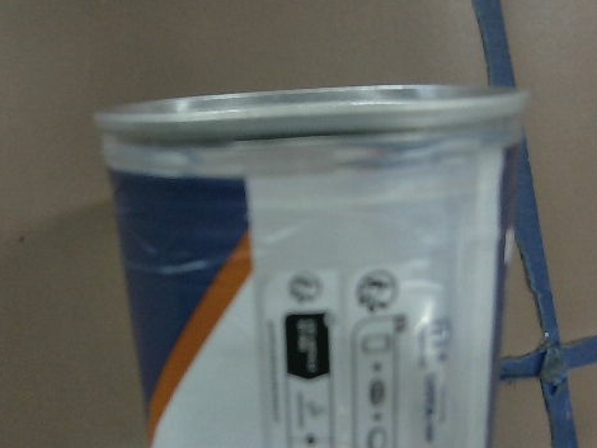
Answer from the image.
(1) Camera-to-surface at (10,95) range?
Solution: roughly 6.7 in
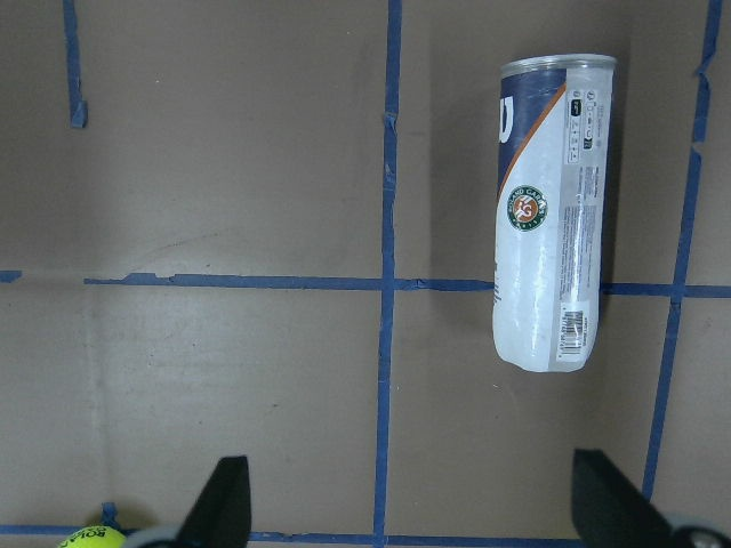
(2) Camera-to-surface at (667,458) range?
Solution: roughly 18.2 in
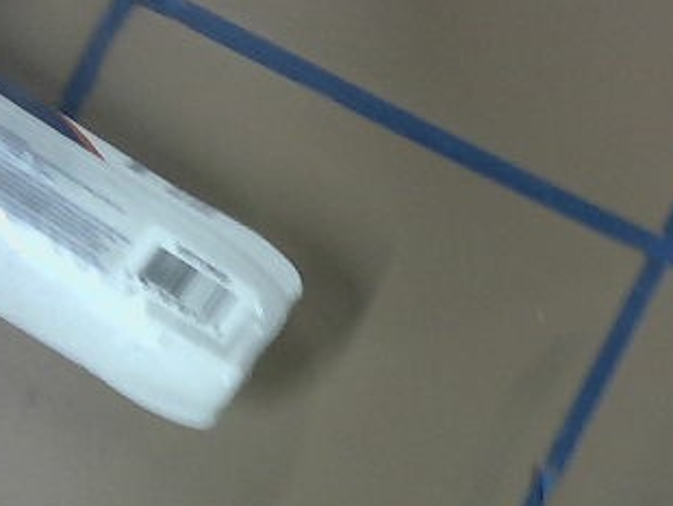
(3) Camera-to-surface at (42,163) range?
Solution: roughly 13.5 in
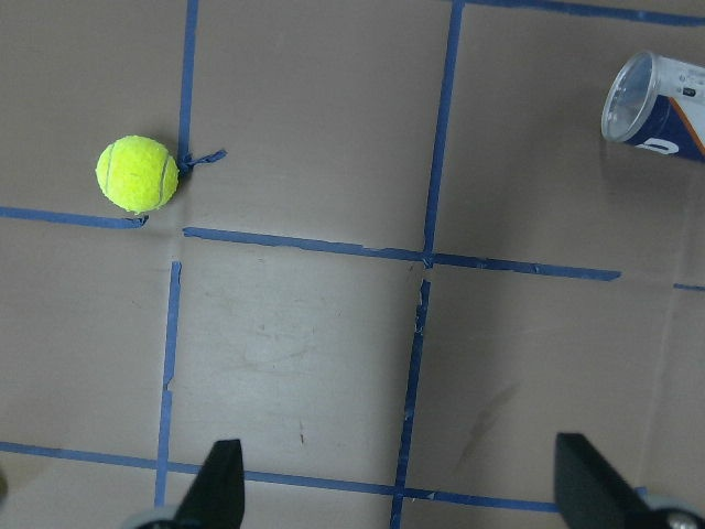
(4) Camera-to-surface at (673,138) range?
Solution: roughly 16.3 in
